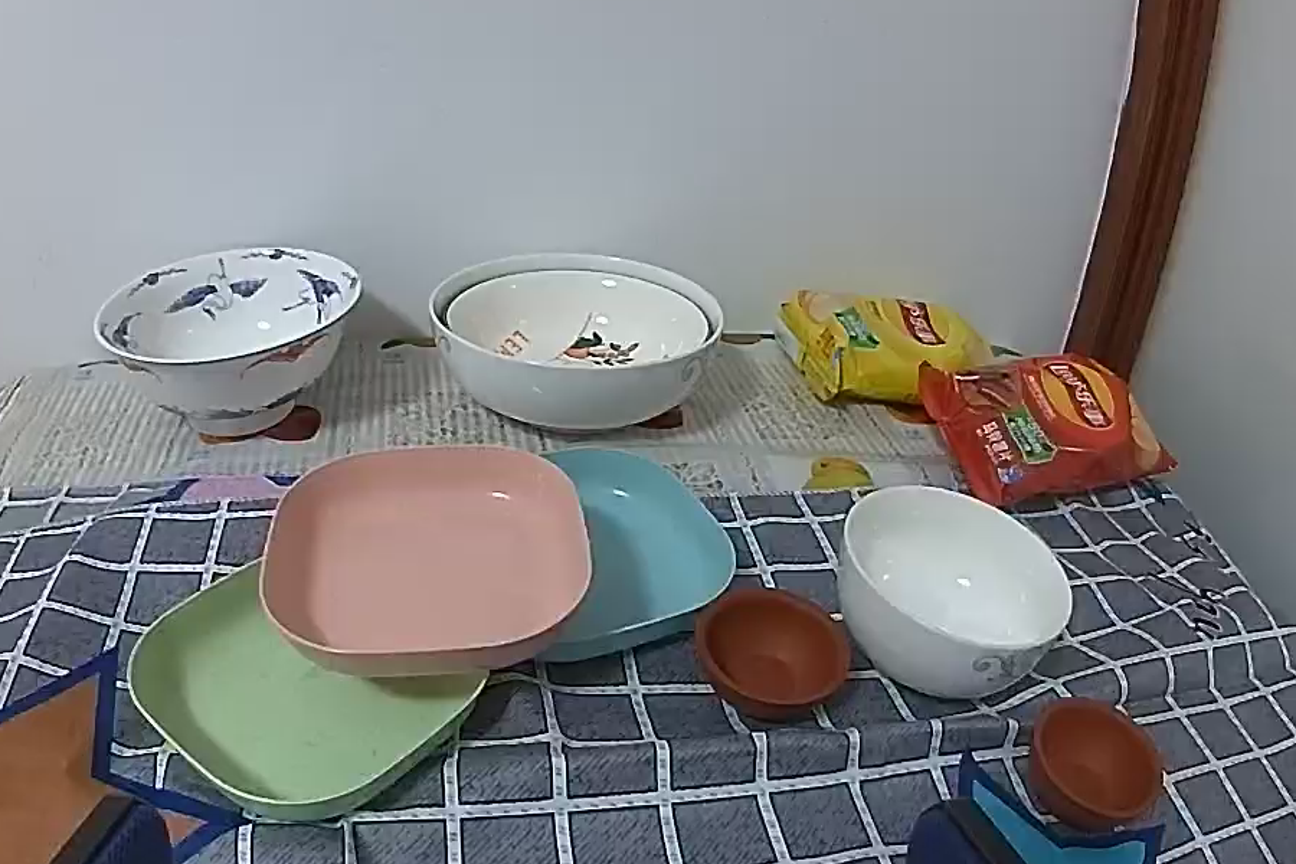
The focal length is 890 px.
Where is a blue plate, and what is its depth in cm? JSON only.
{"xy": [655, 543], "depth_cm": 47.7}
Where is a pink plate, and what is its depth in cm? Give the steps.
Position in the image: (408, 562)
Opposite edges: (262, 569), (589, 553)
Size in the image = √((589 - 262)² + (569 - 553)²) = 327 px
Real size ≈ 14.5 cm
Distance = focal length × real size / size in the image = 890 × 14.5 / 327 = 39.5 cm
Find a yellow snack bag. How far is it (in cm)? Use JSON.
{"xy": [856, 347], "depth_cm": 59.8}
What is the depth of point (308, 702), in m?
0.385
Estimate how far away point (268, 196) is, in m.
0.598
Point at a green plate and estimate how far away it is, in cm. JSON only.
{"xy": [295, 738], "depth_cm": 37.0}
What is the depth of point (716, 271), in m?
0.687
